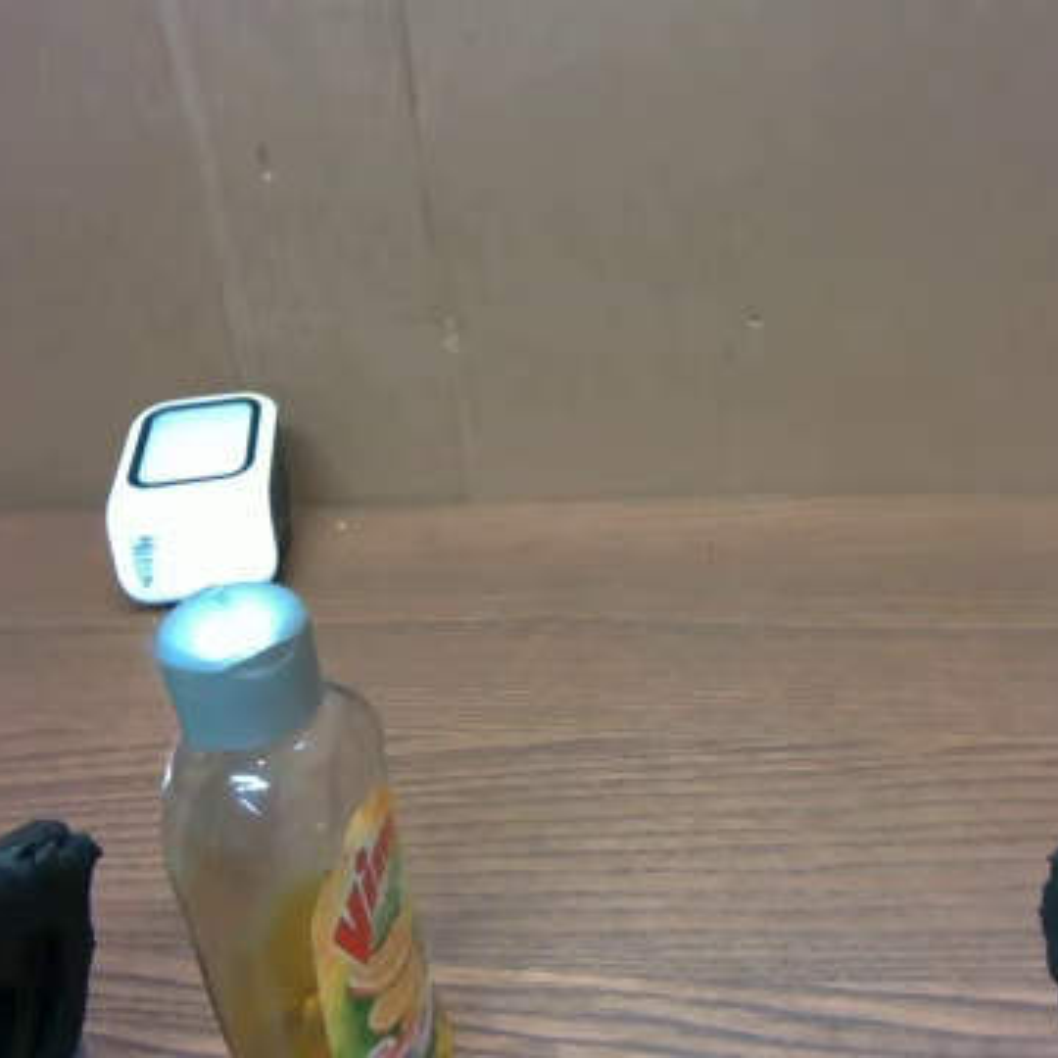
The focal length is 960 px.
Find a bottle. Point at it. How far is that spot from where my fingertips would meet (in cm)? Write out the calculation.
Where the fingertips would meet: at (589, 875), depth ≈ 9.5 cm
Bottle: at (283, 850), depth ≈ 20.2 cm
Ahead = object depth - fingertip depth = 20.2 - 9.5 = 10.7 cm
Right of the fingertips ≈ -6.5 cm
Down from the fingertips ≈ 3.5 cm
Distance = sqrt(ahead^2 + right^2 + down^2) = sqrt(10.7^2 + (-6.5)^2 + 3.5^2) = 13.0 cm
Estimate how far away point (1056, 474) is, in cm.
60.5
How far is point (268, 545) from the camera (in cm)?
54.3
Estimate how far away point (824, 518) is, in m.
0.59
